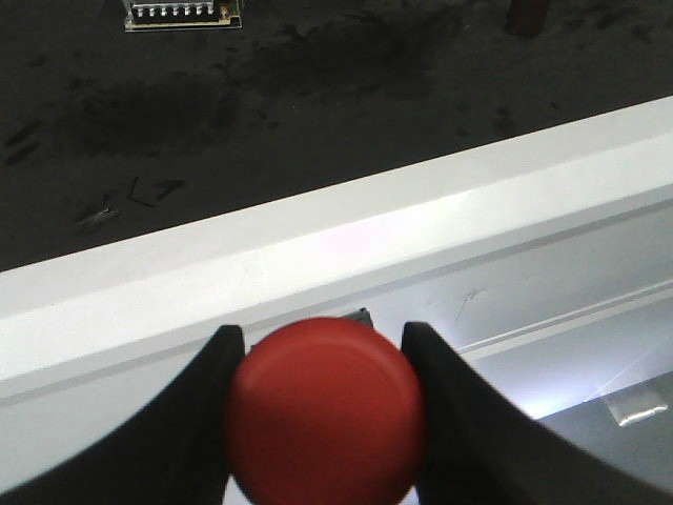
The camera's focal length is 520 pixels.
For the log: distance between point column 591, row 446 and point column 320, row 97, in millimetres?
748mm
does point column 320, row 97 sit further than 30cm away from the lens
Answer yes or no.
yes
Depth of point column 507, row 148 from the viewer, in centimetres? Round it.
32cm
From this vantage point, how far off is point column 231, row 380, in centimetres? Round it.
10cm
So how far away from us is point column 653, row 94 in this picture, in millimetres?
374mm
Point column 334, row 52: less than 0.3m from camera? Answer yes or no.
no
